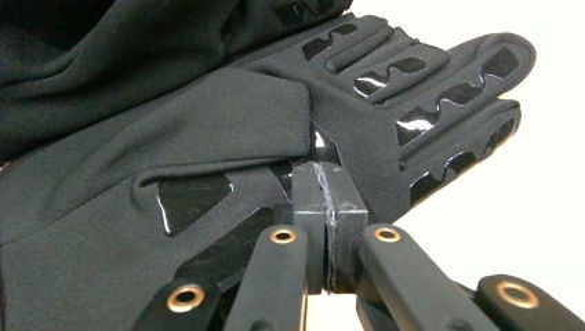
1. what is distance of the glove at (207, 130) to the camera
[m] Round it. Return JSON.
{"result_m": 0.13}
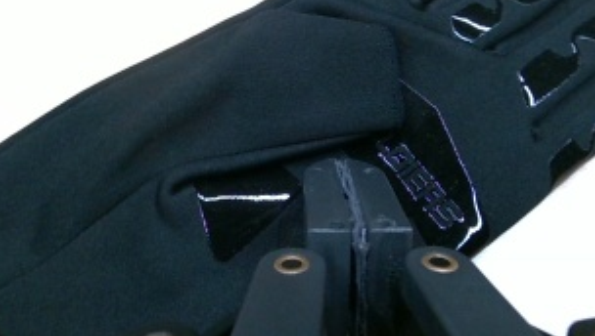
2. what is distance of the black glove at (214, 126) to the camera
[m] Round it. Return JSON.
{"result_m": 0.11}
